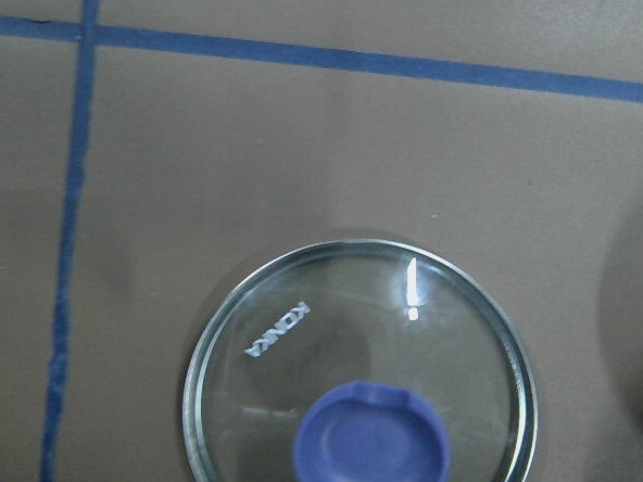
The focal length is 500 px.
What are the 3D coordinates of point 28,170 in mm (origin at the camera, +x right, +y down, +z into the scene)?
(-148, -36, 255)

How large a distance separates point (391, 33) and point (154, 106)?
0.125 m

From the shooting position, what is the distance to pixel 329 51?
0.253 meters

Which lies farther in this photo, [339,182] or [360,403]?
[339,182]

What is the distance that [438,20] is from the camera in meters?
0.253

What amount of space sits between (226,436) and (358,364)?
76mm

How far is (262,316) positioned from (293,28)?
146mm

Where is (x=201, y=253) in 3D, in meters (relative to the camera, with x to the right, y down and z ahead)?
(-0.061, 0.006, 0.256)

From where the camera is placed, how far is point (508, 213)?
0.256 m

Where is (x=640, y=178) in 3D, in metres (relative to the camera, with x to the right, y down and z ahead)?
(0.162, -0.032, 0.256)

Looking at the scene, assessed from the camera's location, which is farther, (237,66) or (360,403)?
(237,66)

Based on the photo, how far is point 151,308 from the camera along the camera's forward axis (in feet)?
0.840

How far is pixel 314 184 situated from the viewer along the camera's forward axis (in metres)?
0.255

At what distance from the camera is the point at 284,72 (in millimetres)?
254

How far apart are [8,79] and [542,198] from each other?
278mm

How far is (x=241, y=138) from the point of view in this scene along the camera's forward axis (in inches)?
10.02

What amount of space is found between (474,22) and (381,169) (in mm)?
88

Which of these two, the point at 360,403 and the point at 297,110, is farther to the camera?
the point at 297,110

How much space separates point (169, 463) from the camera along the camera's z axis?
0.257 meters

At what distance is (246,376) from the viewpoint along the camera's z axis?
0.255 meters

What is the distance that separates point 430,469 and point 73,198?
21.1 centimetres
